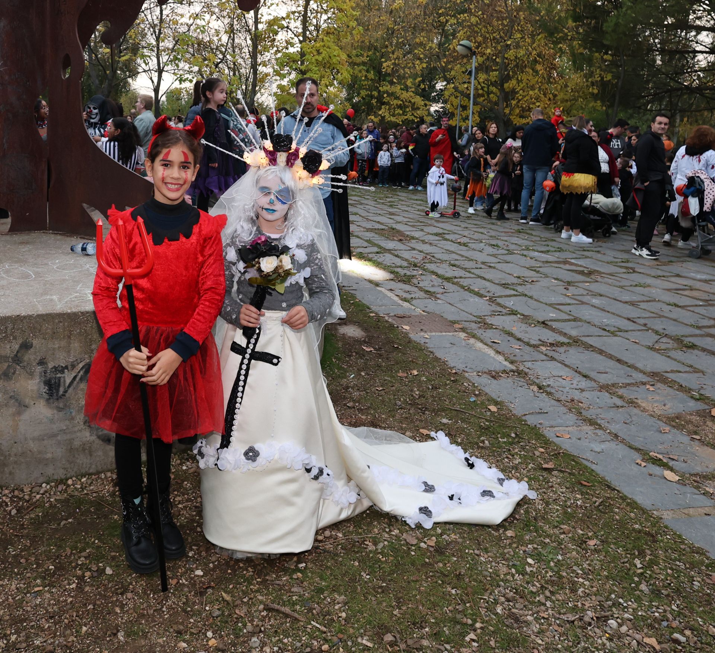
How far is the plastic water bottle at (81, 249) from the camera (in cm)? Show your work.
Endpoints: (70, 248), (96, 248)
True size: about 15.1 cm
Size in pixels = 96 - 70 = 26 px
Focal length: about 700 px
Distance from the camera = focal length * true size / size in pixels = 700 * 15.1 / 26 = 406.5 cm
